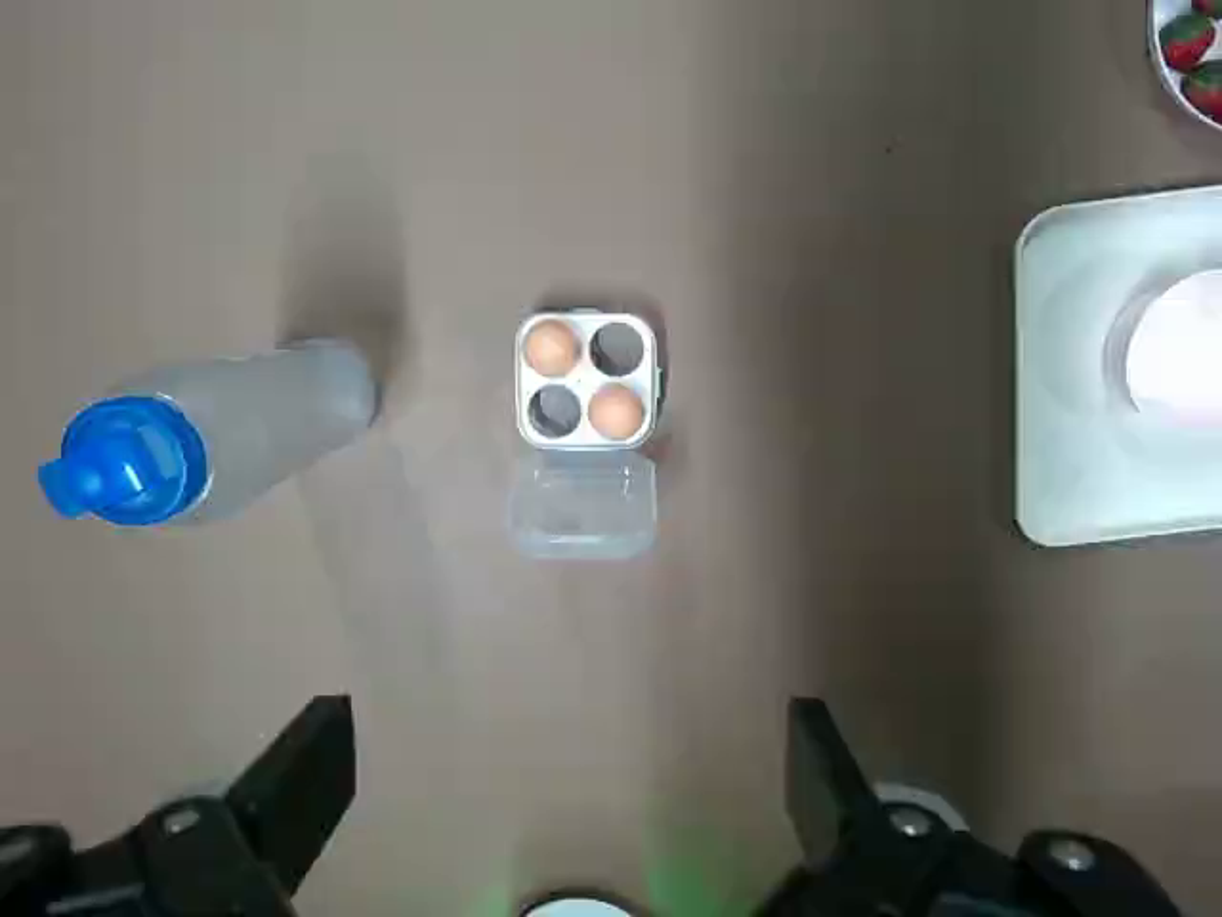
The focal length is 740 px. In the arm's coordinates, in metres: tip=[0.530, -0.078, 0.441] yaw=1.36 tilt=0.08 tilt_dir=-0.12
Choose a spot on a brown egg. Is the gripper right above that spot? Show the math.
Brown egg: pixel (617, 411)
Where the gripper would land: (608, 427)
Gap right in the picture ≈ 0.007 m
Gap up in the picture ≈ 0.012 m
Picture right, in the arm's axes = (cos(yaw), sin(yaw)) = (cos(1.36), sin(1.36)) = (0.209, 0.978)
Picture up, in the arm's axes = (-sin(yaw), cos(yaw)) = (-0.978, 0.209)
Move = gap right × picture right + gap up × picture up = 0.007 × (0.209, 0.978) + 0.012 × (-0.978, 0.209) = (-0.010, 0.009) m
Goal = tip + move = (0.530, -0.078) + (-0.010, 0.009) = (0.520, -0.069) m
Distance to move = √((-0.010)² + 0.009²) = 0.013 m
Lined up (within 0.02 m)? 0.013 < 0.02, so yes
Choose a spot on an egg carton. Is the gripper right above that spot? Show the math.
Egg carton: pixel (554, 402)
Where the gripper would land: (608, 427)
Gap right in the picture ≈ -0.040 m
Gap up in the picture ≈ 0.017 m
Picture right, in the arm's axes = (cos(yaw), sin(yaw)) = (cos(1.36), sin(1.36)) = (0.209, 0.978)
Picture up, in the arm's axes = (-sin(yaw), cos(yaw)) = (-0.978, 0.209)
Move = gap right × picture right + gap up × picture up = -0.040 × (0.209, 0.978) + 0.017 × (-0.978, 0.209) = (-0.025, -0.036) m
Goal = tip + move = (0.530, -0.078) + (-0.025, -0.036) = (0.505, -0.114) m
Distance to move = √((-0.025)² + (-0.036)²) = 0.044 m
Lined up (within 0.02 m)? 0.044 ≥ 0.02, so no
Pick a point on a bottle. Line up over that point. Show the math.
Bottle: pixel (188, 440)
Where the gripper would land: (608, 427)
Gap right in the picture ≈ -0.201 m
Gap up in the picture ≈ 0.023 m
Picture right, in the arm's axes = (cos(yaw), sin(yaw)) = (cos(1.36), sin(1.36)) = (0.209, 0.978)
Picture up, in the arm's axes = (-sin(yaw), cos(yaw)) = (-0.978, 0.209)
Move = gap right × picture right + gap up × picture up = -0.201 × (0.209, 0.978) + 0.023 × (-0.978, 0.209) = (-0.065, -0.192) m
Goal = tip + move = (0.530, -0.078) + (-0.065, -0.192) = (0.465, -0.270) m
Distance to move = √((-0.065)² + (-0.192)²) = 0.203 m
Already lined up (within 0.02 m)? 0.203 ≥ 0.02, so no
